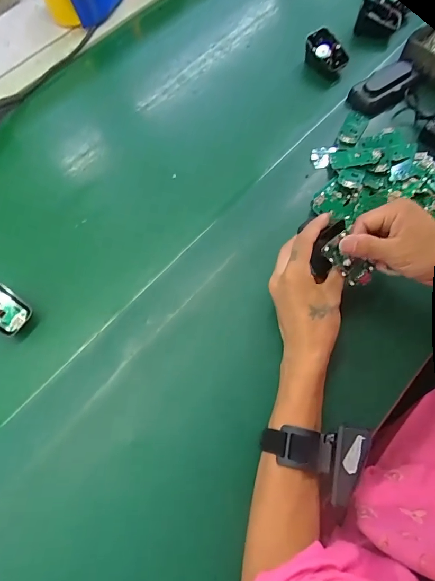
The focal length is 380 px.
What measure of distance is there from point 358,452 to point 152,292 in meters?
0.274

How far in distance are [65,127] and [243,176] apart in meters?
0.508

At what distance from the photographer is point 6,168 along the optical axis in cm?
61.3

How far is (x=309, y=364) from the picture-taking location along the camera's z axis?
367 millimetres

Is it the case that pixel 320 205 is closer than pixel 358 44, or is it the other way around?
pixel 320 205

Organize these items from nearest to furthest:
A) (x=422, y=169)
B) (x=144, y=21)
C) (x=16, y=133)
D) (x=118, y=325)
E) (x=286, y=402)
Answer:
1. (x=286, y=402)
2. (x=118, y=325)
3. (x=422, y=169)
4. (x=16, y=133)
5. (x=144, y=21)

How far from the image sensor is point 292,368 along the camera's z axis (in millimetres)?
372

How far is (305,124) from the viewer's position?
41.13 inches

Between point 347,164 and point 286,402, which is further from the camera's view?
point 347,164

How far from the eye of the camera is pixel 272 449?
351 millimetres

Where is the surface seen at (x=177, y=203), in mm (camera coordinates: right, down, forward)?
(-106, -229, 1002)

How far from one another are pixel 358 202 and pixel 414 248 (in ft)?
0.464

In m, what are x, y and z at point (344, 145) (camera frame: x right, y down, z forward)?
(0.177, -0.202, 0.533)

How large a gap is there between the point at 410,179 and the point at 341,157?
0.094m

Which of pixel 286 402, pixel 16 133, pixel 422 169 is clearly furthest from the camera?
pixel 16 133

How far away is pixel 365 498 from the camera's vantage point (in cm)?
39.3

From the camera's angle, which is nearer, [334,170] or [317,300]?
[317,300]

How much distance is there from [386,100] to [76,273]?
634 mm

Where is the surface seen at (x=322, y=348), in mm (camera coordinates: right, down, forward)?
(101, 56, 370)

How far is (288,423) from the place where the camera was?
1.170 feet

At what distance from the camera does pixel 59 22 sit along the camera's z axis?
678 mm

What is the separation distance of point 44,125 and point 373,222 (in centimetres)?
54.2

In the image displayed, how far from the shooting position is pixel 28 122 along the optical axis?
607 mm
